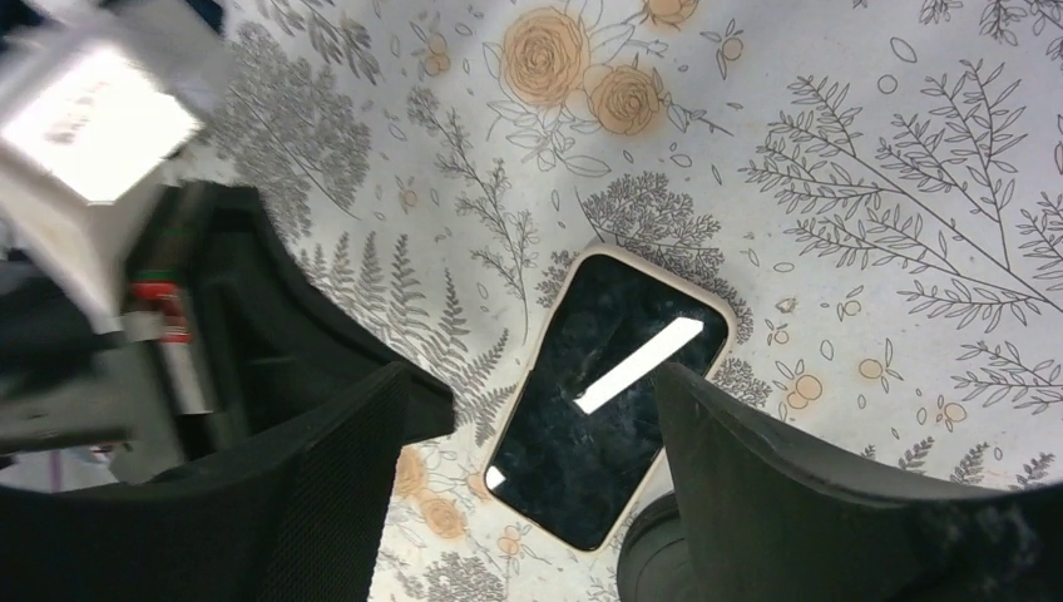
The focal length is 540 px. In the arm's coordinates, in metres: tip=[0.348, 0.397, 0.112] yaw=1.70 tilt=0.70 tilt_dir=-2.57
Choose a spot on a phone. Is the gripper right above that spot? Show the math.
Phone: at (632, 320)
Where the gripper would land: (611, 296)
Error right in the image ≈ 0.010 m
Error up in the image ≈ -0.009 m
Image right, in the arm's axes = (cos(yaw), sin(yaw)) = (cos(1.70), sin(1.70)) = (-0.129, 0.992)
Image up, in the arm's axes = (-sin(yaw), cos(yaw)) = (-0.992, -0.129)
Move = error right × image right + error up × image up = 0.010 × (-0.129, 0.992) + (-0.009) × (-0.992, -0.129) = (0.008, 0.011) m
Target = tip + move = (0.348, 0.397) + (0.008, 0.011) = (0.356, 0.408) m
Length of the move = √(0.008² + 0.011²) = 0.014 m
Lined up (within 0.02 m)? 0.014 < 0.02, so yes
